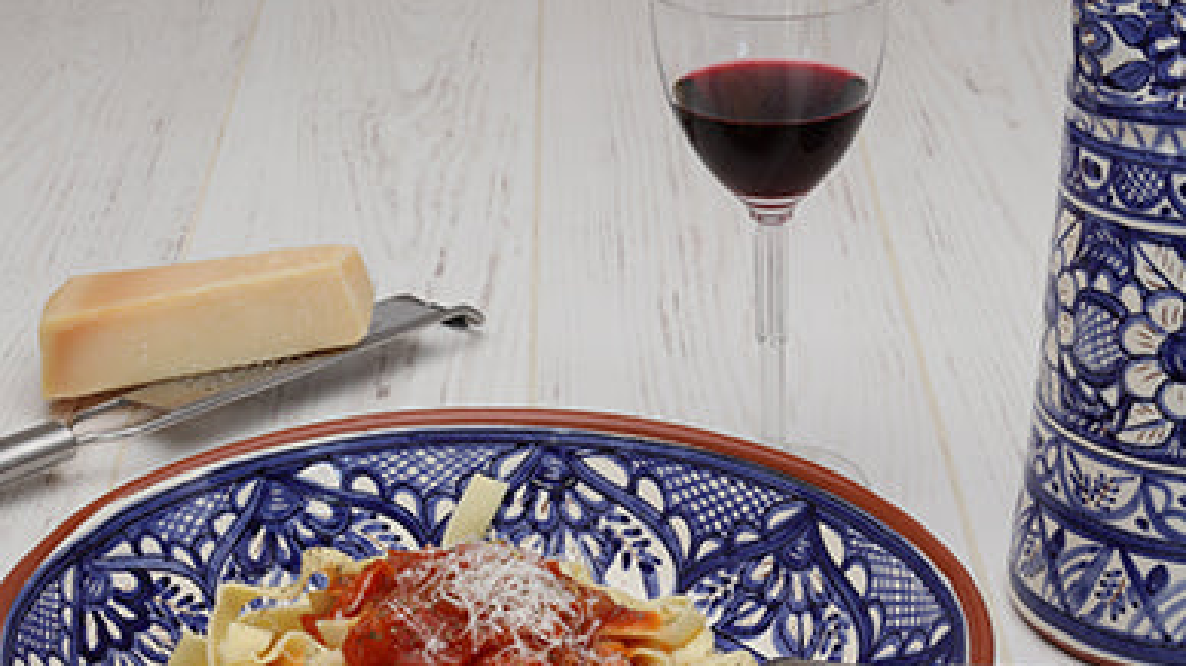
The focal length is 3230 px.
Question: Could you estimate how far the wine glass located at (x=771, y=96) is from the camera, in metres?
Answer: 1.070 m

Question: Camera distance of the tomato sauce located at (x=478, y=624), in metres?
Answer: 0.910 m

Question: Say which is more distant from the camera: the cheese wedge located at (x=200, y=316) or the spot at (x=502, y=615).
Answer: the cheese wedge located at (x=200, y=316)

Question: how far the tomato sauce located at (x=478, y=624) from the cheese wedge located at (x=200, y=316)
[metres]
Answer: 0.317 m

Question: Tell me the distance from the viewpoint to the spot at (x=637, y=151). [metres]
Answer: 1.461 m

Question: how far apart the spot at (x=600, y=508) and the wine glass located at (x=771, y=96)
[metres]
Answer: 0.148 m

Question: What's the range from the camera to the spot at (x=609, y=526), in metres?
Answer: 1.056 m

